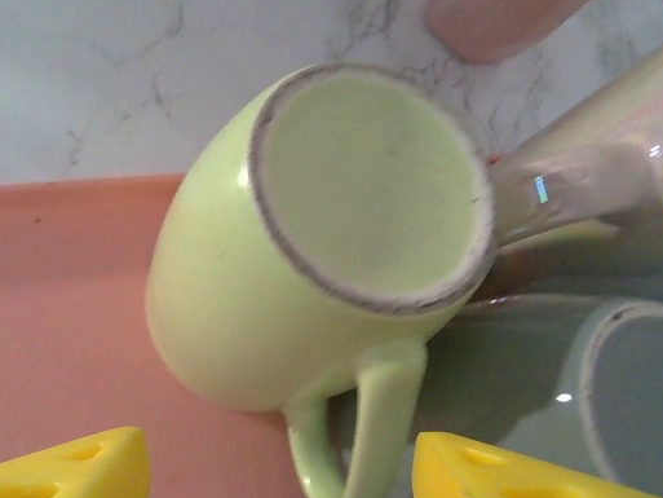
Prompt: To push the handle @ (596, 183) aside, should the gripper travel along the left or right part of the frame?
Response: right

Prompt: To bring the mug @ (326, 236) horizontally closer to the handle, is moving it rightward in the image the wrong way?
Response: no

